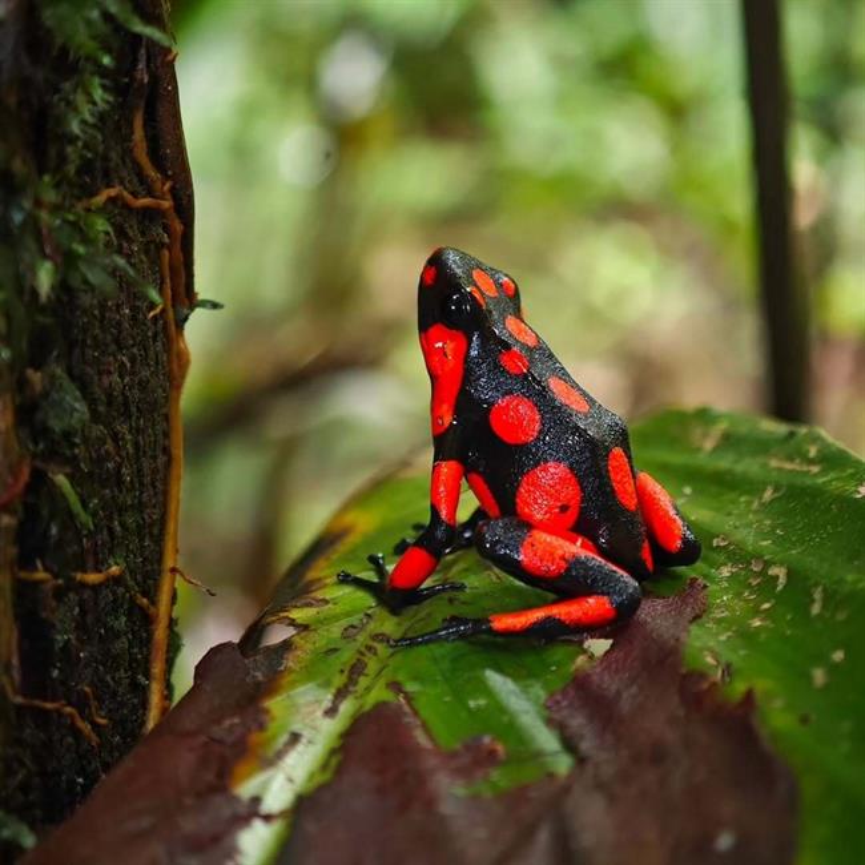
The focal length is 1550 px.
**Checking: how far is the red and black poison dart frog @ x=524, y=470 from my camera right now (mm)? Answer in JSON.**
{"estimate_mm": 134}

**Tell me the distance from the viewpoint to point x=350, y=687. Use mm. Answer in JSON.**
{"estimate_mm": 110}

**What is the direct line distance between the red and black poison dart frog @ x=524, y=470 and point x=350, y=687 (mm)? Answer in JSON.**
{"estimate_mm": 31}

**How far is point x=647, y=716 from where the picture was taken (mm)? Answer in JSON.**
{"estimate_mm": 104}

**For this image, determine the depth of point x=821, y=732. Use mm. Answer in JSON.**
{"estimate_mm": 98}

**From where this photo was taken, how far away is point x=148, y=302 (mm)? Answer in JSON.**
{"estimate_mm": 112}

